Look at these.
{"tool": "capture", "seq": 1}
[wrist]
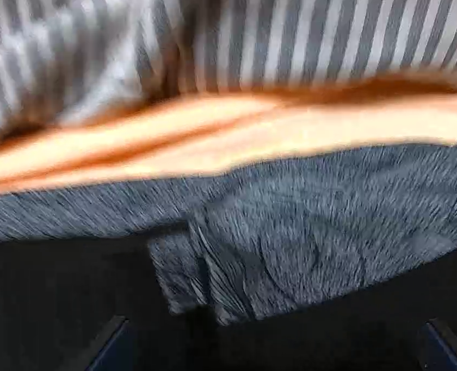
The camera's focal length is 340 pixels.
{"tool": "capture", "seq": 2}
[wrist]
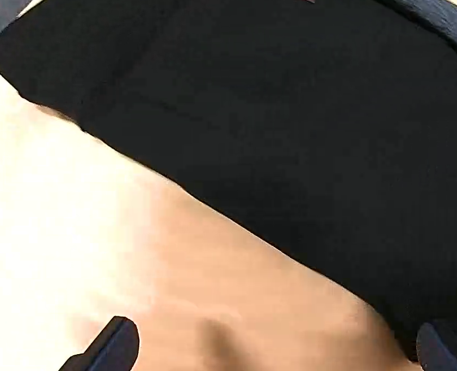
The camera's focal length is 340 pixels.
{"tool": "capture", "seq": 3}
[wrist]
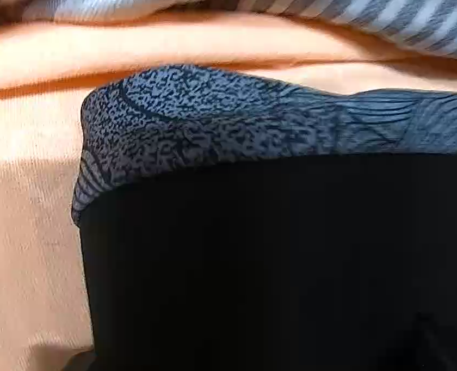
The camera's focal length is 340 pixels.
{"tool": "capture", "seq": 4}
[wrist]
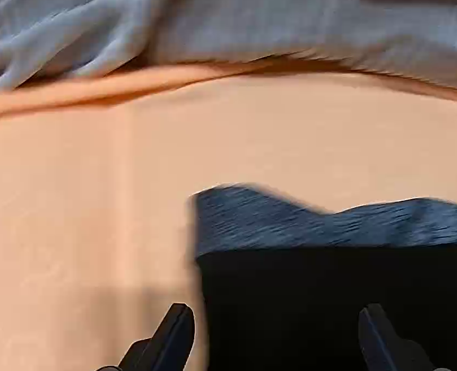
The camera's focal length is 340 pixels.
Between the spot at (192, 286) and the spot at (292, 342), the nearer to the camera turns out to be the spot at (292, 342).
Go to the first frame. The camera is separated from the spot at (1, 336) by 17.3cm.
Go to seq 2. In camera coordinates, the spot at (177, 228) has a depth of 17.8cm.
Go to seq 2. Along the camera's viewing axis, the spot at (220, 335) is 16.5cm out.
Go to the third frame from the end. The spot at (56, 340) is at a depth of 17.1cm.
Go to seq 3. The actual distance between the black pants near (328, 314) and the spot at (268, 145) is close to 5.5cm.
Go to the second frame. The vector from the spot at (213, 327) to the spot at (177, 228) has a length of 5.6cm.
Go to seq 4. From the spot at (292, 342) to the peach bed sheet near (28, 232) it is 21.2cm.
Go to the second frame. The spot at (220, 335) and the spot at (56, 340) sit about 10.4cm from each other.
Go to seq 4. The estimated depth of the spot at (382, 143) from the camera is 28.3cm.
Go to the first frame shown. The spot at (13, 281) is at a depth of 18.8cm.
